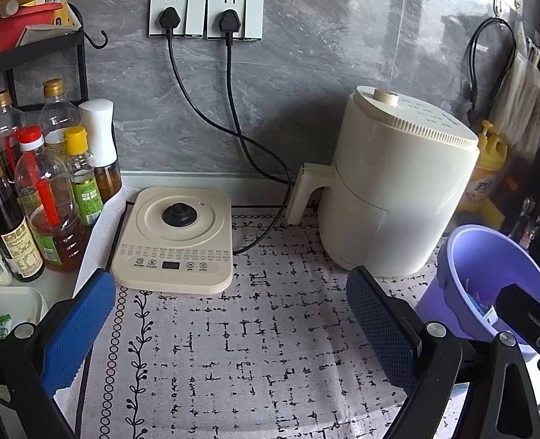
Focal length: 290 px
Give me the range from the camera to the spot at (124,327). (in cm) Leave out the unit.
32.4
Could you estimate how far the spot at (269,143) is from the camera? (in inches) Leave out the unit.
20.6
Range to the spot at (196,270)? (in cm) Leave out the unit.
38.8
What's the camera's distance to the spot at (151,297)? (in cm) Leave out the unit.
37.0
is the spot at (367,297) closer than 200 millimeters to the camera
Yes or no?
Yes.
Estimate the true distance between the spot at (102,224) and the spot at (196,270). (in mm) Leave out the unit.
177
